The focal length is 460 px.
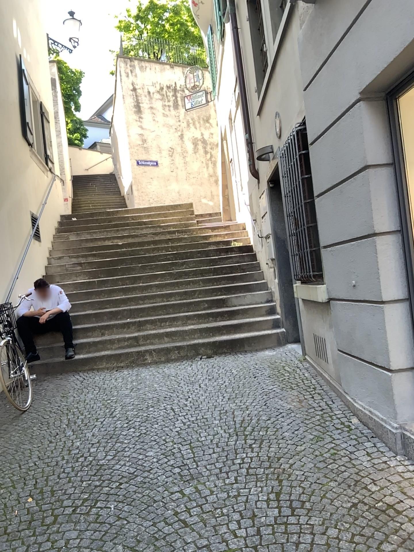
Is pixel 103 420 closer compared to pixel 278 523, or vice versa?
pixel 278 523

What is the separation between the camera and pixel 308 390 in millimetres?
3941

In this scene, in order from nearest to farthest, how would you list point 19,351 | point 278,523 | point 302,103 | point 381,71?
1. point 278,523
2. point 381,71
3. point 302,103
4. point 19,351

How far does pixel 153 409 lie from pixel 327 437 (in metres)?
1.57

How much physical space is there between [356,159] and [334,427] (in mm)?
1769

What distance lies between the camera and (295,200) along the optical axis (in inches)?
165

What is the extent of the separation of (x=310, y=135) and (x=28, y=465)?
311cm

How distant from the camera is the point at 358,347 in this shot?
3.12m

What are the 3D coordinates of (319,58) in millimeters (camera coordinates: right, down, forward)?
(781, -1517, 3234)

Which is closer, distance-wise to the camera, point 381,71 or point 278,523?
point 278,523

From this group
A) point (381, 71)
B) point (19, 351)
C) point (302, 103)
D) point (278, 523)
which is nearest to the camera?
point (278, 523)

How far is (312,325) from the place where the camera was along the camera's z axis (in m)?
4.30

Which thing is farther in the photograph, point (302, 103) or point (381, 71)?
point (302, 103)

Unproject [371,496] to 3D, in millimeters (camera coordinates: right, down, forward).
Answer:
(804, 1092, 2273)

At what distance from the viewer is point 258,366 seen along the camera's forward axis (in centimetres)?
493

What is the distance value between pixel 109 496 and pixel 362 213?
2.25 meters

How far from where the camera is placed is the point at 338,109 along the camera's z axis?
296 cm

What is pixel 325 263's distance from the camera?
11.6 feet

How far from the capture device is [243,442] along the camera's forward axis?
3098mm

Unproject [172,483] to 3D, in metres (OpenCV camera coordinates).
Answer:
(-0.20, 1.20, 2.66)

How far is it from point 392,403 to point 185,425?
1.56 metres

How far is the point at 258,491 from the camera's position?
245 centimetres

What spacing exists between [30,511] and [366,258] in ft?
7.99
